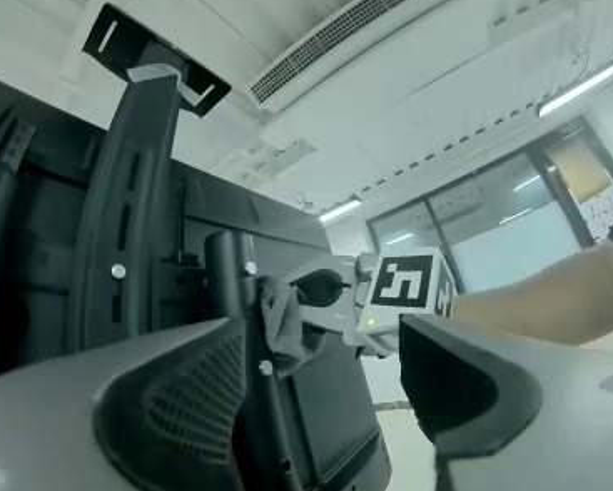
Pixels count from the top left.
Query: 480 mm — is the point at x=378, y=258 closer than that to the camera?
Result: Yes.
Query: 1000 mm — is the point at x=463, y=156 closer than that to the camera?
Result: No.
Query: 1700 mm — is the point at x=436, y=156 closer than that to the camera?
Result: No.
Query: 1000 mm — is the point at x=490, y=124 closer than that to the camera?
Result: No.
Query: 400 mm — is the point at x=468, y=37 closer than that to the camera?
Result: No.
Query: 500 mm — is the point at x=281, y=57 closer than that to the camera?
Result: No.
